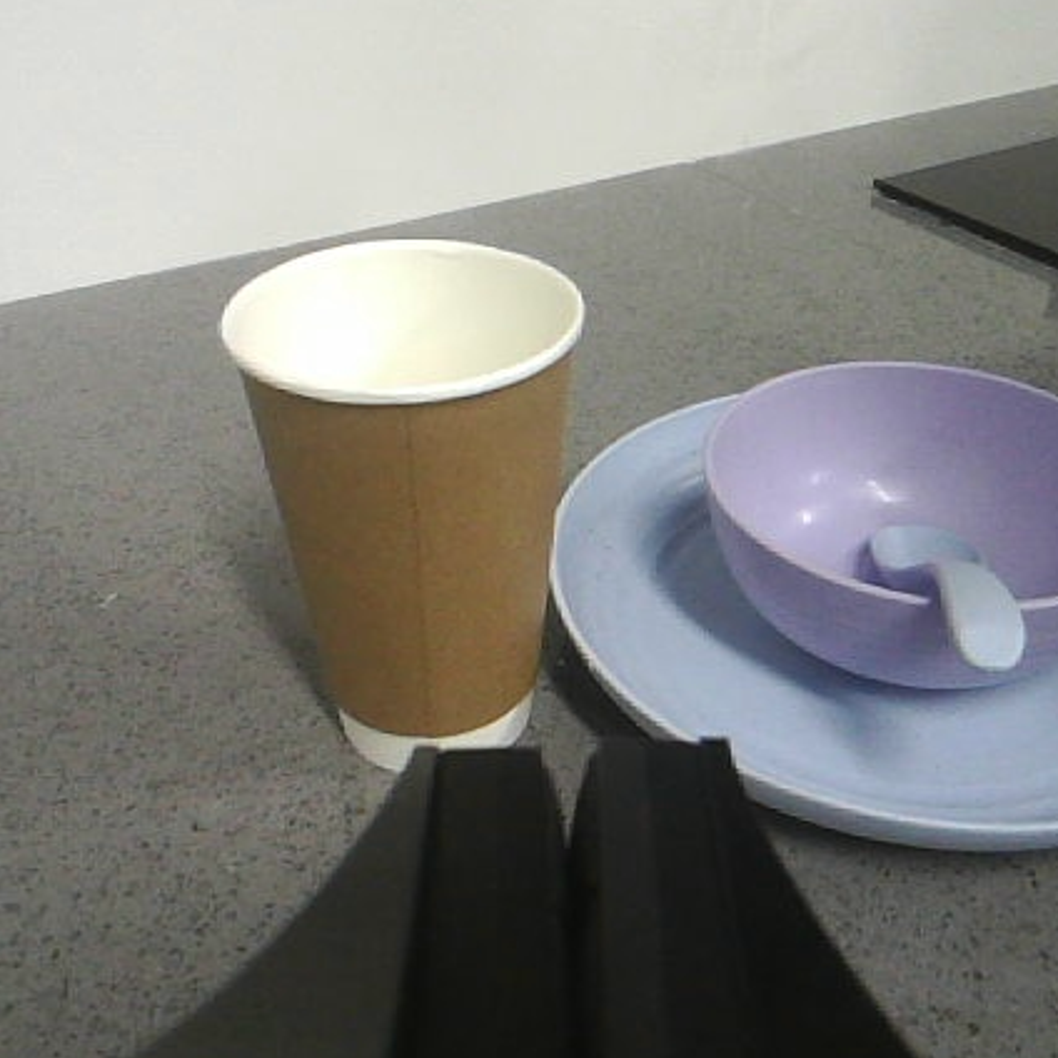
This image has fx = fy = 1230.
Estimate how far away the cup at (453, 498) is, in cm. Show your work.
True size ≈ 14.5 cm
Edge pixels: (380, 244), (521, 730)
Size in pixels = √((521 - 380)² + (730 - 244)²) = 506 px
Distance from the camera = focal length × true size / size in pixels = 1230 × 14.5 / 506 = 35.2 cm
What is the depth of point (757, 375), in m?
0.56
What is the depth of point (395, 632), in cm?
32.2
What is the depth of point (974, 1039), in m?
0.29
